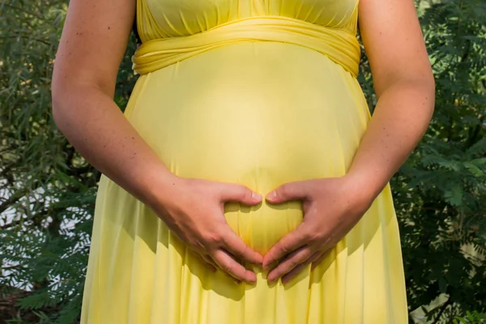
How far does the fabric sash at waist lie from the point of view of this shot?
Around 1.42m
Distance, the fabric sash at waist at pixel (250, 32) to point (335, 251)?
Around 0.32m
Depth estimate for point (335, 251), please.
Around 1.40m
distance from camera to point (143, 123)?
Around 1.42m
